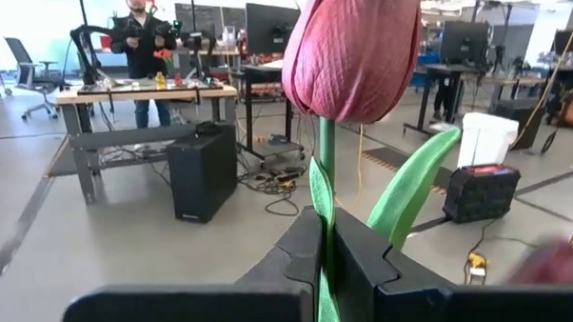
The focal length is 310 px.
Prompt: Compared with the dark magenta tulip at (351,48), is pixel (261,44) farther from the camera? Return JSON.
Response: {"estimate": true}

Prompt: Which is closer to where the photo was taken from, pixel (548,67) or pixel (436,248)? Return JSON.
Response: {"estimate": "pixel (436,248)"}

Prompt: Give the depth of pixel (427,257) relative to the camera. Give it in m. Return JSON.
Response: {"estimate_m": 1.85}

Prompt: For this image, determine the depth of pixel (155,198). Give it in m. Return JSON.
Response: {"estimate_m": 2.50}

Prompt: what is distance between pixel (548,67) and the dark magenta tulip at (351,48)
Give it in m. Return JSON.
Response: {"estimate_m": 5.72}

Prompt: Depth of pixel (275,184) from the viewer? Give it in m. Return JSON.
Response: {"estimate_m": 2.78}

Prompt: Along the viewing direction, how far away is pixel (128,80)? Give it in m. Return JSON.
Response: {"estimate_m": 2.60}

